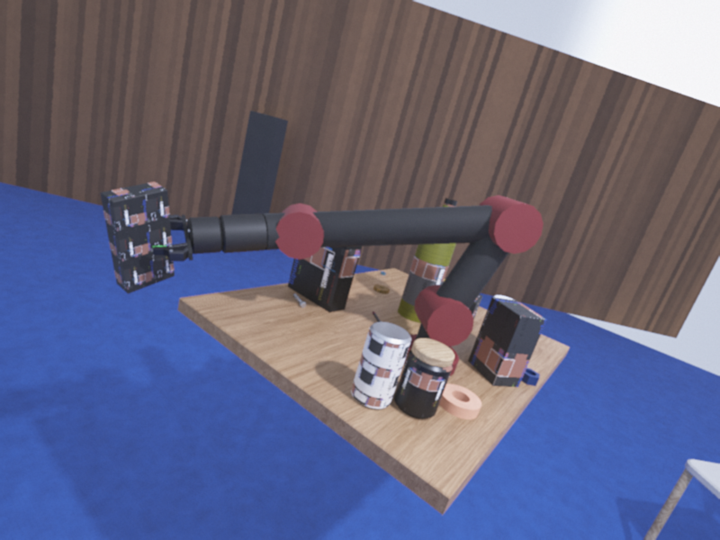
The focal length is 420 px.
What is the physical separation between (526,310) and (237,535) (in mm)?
1069

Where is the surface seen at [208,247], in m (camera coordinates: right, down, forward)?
(-0.262, -0.038, 0.721)

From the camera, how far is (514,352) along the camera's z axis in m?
0.810

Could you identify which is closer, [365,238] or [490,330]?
[365,238]

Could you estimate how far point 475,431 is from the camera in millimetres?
660

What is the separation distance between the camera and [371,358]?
62.4 centimetres

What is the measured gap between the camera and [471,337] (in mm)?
1043

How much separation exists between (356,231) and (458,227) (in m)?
0.184

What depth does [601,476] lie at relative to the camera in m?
1.993

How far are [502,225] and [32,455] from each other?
1.546m

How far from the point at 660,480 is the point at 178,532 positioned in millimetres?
2239

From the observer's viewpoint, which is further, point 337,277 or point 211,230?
point 337,277

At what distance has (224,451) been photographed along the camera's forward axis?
1.527m

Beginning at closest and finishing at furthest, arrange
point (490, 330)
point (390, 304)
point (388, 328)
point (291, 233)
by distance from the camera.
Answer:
point (388, 328), point (291, 233), point (490, 330), point (390, 304)

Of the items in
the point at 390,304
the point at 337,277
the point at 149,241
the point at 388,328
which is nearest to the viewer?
the point at 388,328

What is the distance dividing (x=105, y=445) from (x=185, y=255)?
44.13 inches

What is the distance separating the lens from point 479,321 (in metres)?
1.180

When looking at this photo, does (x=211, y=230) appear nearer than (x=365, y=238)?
Yes

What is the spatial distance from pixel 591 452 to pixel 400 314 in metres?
1.773

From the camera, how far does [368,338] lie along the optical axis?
63.1 cm

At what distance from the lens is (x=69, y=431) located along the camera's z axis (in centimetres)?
142.9

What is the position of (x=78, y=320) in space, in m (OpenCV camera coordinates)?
(-1.398, 0.253, 2.072)

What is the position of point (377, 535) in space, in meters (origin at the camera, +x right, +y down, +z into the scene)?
(0.057, 0.866, 1.363)
